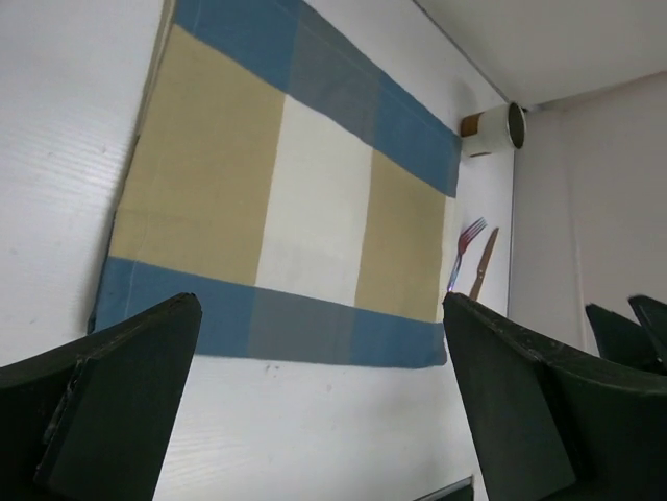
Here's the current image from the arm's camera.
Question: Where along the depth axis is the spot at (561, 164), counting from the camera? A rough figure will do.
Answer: 0.86 m.

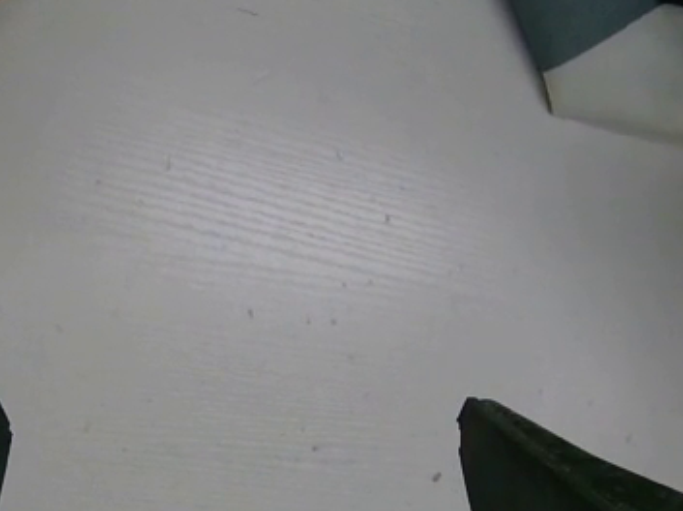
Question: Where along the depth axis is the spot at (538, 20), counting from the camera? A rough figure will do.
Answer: 0.44 m.

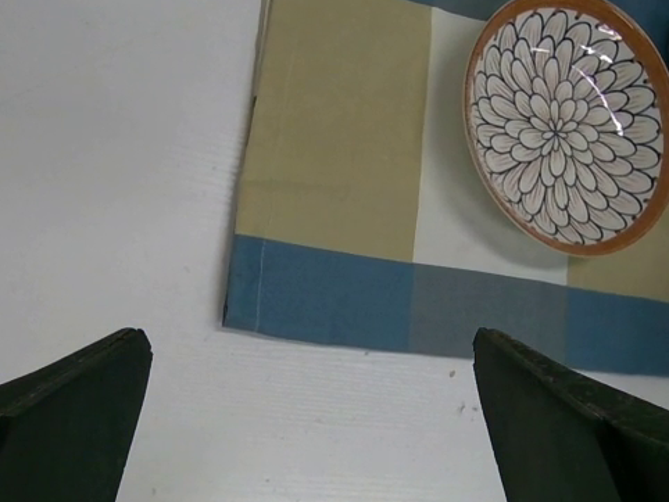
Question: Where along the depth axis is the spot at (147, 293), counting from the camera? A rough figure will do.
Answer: 0.33 m.

